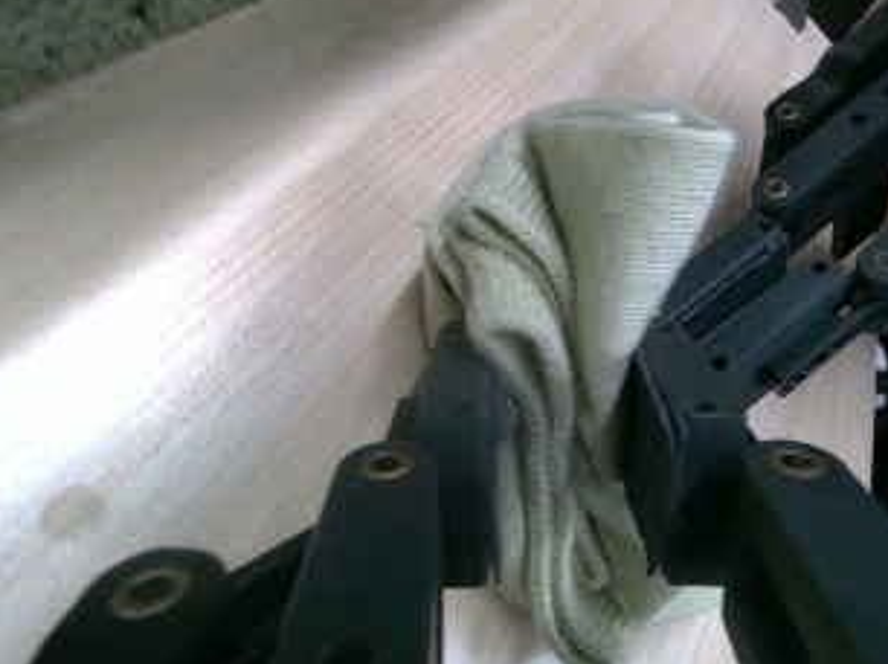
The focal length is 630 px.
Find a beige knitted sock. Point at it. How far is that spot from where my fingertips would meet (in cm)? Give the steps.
Where the fingertips would meet: pixel (551, 366), depth: about 11.4 cm
Beige knitted sock: pixel (567, 221), depth: about 8.9 cm
Ahead = object depth - fingertip depth = 8.9 - 11.4 = -2.5 cm
Right of the fingertips: about 0.0 cm
Down from the fingertips: about -2.2 cm
Distance = sqrt(ahead^2 + right^2 + down^2) = sqrt((-2.5)^2 + 0.0^2 + (-2.2)^2) = 3.3 cm
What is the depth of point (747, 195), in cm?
21.3
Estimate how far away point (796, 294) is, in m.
0.118
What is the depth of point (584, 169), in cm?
8.6
